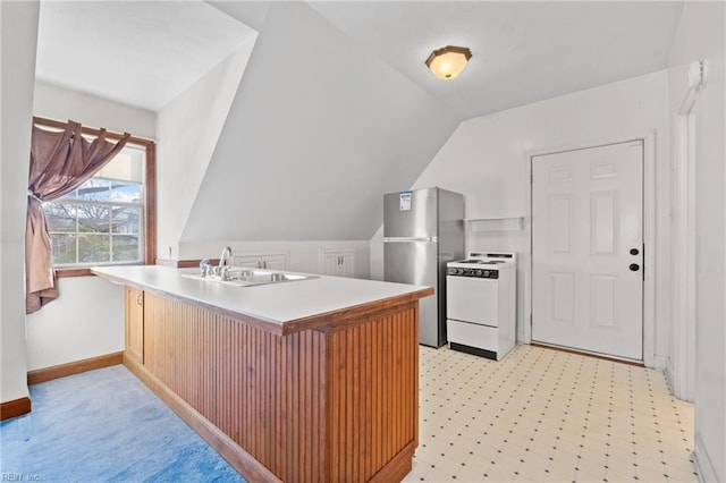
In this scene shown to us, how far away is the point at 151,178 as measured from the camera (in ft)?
10.7

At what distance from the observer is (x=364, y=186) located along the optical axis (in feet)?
13.0

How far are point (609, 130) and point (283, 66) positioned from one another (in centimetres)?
294

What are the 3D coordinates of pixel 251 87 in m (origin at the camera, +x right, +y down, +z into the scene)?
(-0.77, -1.06, 2.30)

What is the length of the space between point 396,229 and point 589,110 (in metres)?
2.19

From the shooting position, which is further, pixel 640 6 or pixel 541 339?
pixel 541 339

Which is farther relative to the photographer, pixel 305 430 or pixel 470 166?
pixel 470 166

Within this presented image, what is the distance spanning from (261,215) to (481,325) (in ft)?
7.95

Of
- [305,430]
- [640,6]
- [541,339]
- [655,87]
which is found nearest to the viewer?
[305,430]

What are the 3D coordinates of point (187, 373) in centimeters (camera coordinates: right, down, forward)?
(-109, 82, 206)

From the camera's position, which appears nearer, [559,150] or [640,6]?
[640,6]

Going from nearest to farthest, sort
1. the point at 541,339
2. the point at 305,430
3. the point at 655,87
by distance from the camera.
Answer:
the point at 305,430 → the point at 655,87 → the point at 541,339

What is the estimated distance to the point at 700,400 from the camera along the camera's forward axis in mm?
1621

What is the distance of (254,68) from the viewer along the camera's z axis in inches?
87.0

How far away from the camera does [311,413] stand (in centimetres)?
128

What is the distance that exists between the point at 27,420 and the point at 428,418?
254cm

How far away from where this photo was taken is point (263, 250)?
3.70 meters

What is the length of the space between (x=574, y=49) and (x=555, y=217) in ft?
4.96

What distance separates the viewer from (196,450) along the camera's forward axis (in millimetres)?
1814

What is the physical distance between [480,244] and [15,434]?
4.06 meters

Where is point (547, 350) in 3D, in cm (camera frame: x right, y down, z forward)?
(184, 109, 332)

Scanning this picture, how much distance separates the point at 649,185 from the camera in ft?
9.42

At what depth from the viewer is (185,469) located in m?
1.67
